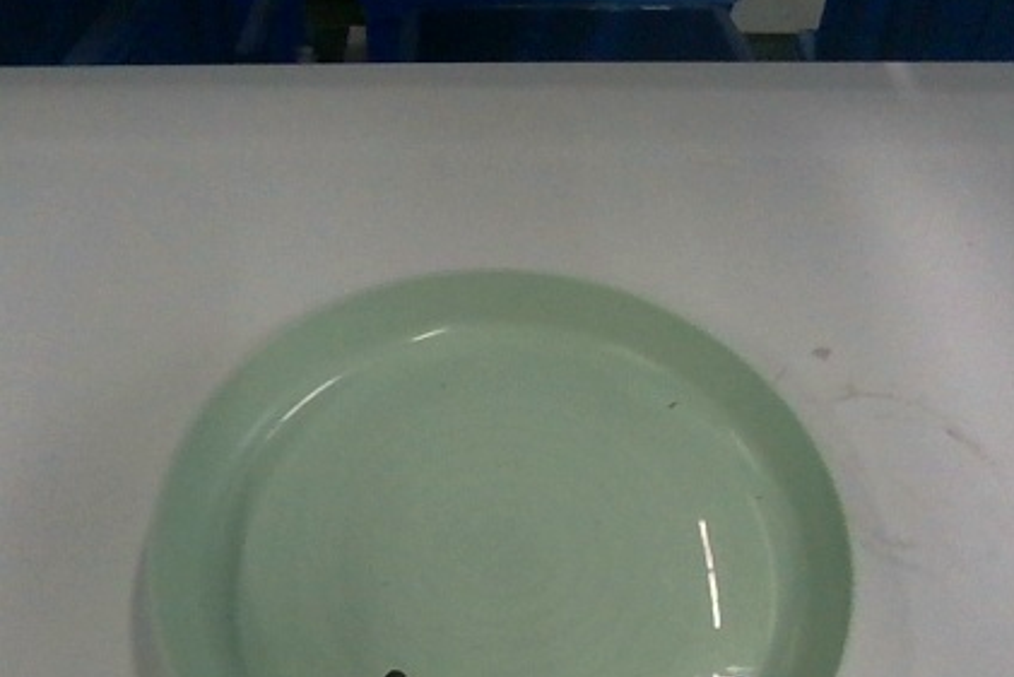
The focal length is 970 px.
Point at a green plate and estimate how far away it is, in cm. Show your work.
Pixel: (516, 490)
Edge pixels: (147, 576), (822, 467)
Size in pixels = sqrt((822 - 147)**2 + (576 - 467)**2) = 684 px
Actual size ~ 18.5 cm
Distance = focal length * actual size / size in pixels = 970 * 18.5 / 684 = 26.2 cm
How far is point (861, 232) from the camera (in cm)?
36.1
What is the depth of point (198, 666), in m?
0.232
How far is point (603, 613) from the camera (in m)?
0.259
